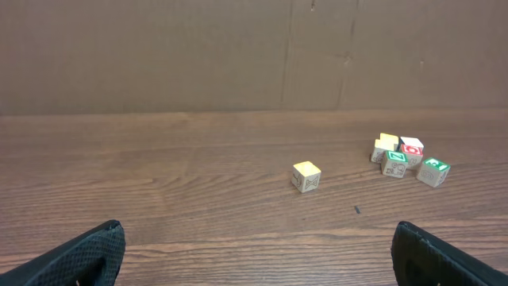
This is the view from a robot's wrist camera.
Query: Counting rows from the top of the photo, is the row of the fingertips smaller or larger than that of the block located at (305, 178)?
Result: larger
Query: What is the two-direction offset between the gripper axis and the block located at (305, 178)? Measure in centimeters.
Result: 7.0 centimeters right, then 12.7 centimeters down
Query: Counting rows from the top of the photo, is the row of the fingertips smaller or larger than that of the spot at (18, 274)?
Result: smaller
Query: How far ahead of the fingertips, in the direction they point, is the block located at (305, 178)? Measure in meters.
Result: 0.228 meters
